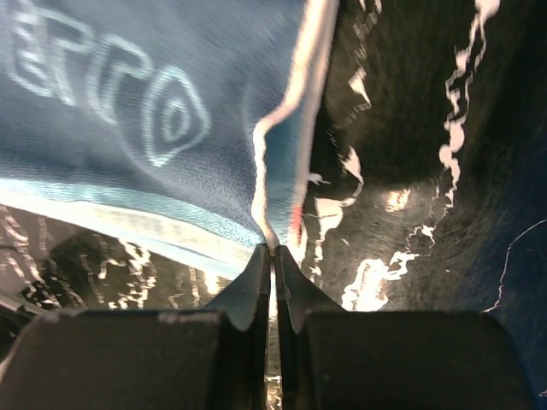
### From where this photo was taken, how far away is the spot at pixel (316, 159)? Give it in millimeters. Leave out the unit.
153

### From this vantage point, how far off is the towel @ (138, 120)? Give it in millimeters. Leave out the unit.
170

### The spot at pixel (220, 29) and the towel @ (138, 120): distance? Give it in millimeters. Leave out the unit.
65

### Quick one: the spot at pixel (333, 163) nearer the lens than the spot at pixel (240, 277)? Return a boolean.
False

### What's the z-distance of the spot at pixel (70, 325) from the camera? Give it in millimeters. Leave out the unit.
33

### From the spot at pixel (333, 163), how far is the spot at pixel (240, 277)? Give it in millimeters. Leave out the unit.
72

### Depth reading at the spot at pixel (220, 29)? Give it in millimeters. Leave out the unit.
136

